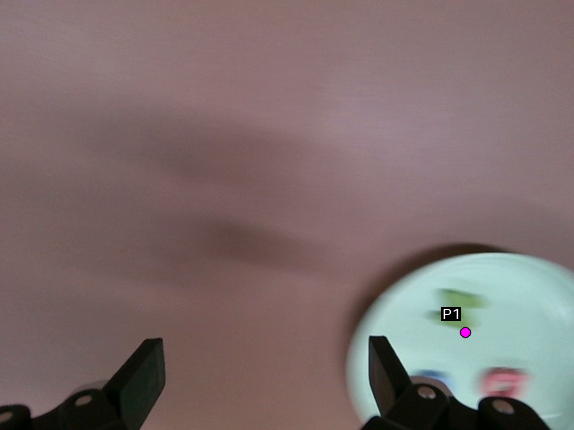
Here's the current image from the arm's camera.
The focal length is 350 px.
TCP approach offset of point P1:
117 mm
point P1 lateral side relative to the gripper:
right
